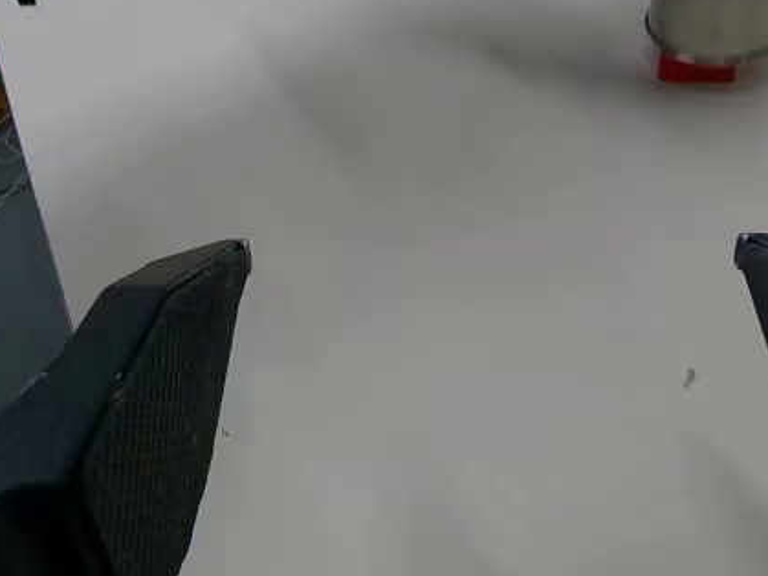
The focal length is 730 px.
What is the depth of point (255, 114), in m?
0.33
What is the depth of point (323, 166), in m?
0.30
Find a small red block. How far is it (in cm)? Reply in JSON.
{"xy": [691, 68], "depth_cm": 29.2}
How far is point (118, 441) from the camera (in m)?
0.06
